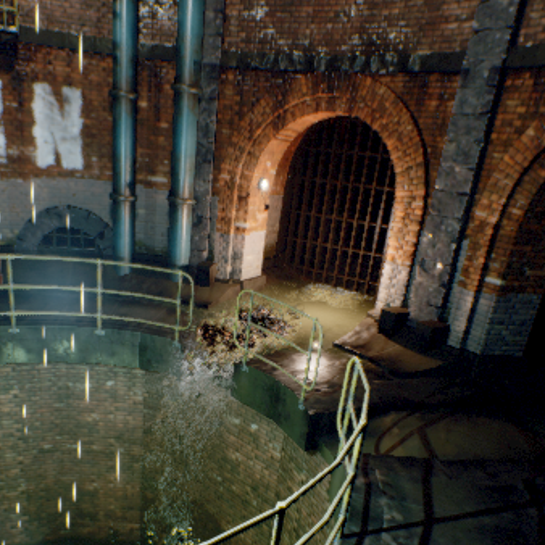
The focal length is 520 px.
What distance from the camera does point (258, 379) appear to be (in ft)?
26.4

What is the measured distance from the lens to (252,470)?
872 centimetres

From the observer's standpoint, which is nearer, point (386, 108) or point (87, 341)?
point (87, 341)

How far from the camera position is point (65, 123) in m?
11.5

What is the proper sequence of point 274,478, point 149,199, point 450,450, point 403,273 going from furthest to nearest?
point 149,199, point 403,273, point 274,478, point 450,450

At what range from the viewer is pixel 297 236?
51.9 feet

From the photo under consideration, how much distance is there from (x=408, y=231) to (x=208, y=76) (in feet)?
16.9

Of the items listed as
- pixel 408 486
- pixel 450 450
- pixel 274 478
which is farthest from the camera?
pixel 274 478

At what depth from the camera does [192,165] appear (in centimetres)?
1146

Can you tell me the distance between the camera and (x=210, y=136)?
37.8 feet

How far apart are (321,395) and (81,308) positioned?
5262 millimetres

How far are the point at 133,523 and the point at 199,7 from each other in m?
10.5

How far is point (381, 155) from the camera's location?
43.3 feet

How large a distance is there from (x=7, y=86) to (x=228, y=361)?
718 centimetres

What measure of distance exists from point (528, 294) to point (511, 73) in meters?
3.35

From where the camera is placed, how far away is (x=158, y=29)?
11.4m

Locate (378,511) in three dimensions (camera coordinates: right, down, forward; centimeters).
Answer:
(106, 240, 486)

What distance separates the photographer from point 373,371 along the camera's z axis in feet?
28.1

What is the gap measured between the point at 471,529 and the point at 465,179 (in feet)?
19.2

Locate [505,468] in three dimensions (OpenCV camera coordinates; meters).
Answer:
(2.84, 2.42, 6.14)

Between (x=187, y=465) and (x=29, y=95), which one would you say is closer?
(x=187, y=465)

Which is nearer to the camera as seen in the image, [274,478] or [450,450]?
[450,450]

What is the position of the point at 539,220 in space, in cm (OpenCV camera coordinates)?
(406, -70, 847)
